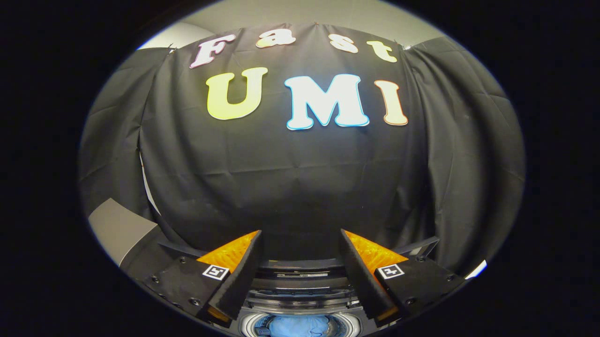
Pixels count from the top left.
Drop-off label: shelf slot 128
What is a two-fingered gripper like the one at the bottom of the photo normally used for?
Grasping and holding objects
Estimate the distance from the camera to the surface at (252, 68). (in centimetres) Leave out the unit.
56.6
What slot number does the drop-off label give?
128
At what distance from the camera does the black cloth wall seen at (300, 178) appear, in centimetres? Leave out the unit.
68.6
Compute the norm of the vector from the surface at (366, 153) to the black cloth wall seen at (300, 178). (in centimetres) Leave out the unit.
33.6
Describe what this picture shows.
A fisheye view shows a gripper's two orange-and-black fingers with square markers, in front of a dark cloth with colourful letters spelling "Fast UMI".
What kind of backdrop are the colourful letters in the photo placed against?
Black fabric
